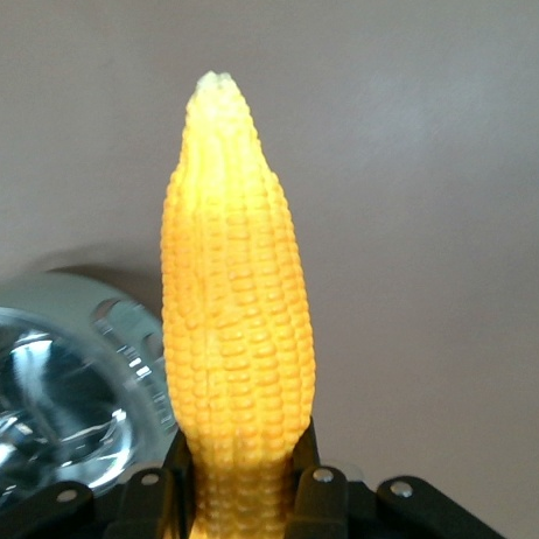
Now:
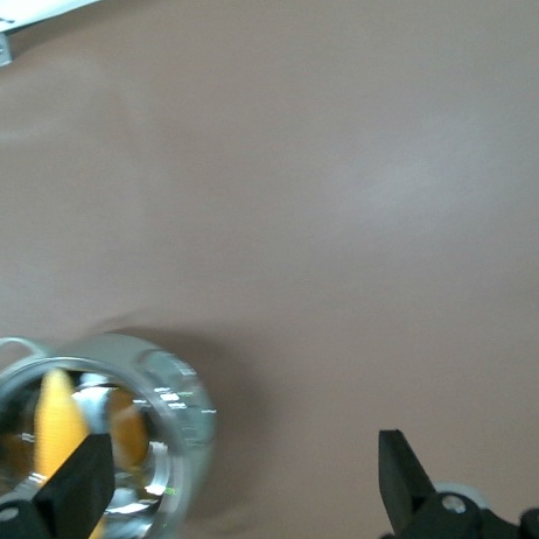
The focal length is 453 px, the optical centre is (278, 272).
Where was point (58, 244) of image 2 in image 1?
out of view
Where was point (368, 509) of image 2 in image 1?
hidden
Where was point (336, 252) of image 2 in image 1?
[359, 186]
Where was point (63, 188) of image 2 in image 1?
out of view
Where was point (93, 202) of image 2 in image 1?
[33, 89]
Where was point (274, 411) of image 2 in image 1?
hidden
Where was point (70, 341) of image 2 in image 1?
[0, 278]
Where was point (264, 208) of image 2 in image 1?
[270, 119]
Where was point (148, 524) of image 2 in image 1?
hidden
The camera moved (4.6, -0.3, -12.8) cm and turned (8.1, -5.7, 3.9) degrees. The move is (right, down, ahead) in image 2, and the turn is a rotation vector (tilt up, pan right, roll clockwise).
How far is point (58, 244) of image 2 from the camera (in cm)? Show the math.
Same point in image 1: out of view, so can't triangulate
Depth by eye: about 58.1 cm
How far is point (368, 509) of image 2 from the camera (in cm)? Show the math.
Same point in image 1: hidden, so can't triangulate
Depth by eye: about 57.3 cm
